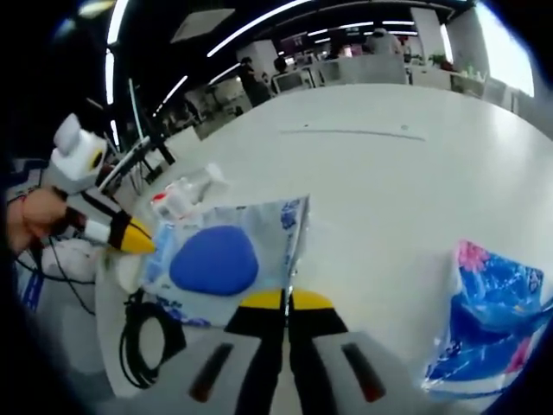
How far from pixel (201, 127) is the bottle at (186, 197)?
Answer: They're about 534.8 cm apart.
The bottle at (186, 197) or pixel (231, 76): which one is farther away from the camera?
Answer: Pixel (231, 76) is further away.
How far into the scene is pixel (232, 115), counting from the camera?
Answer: Depth: 435.4 cm.
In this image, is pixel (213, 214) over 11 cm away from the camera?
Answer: Yes
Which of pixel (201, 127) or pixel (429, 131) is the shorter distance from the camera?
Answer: It looks like pixel (429, 131) is nearer.
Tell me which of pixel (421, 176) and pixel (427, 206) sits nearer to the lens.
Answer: It's pixel (427, 206).
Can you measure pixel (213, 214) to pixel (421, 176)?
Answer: Around 24.3 cm, point to point.
